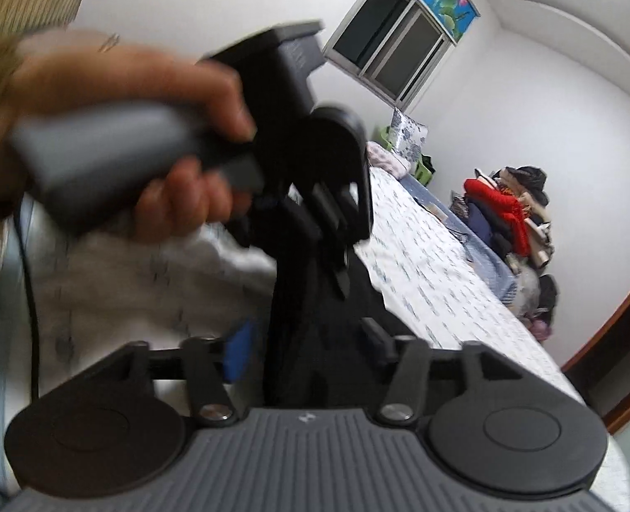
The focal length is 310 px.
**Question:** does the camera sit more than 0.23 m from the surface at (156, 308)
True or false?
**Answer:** False

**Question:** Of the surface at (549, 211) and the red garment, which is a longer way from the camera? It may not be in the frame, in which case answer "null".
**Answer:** surface at (549, 211)

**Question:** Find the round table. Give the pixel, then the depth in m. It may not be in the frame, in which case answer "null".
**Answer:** null

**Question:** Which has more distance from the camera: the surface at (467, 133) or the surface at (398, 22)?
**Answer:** surface at (467, 133)

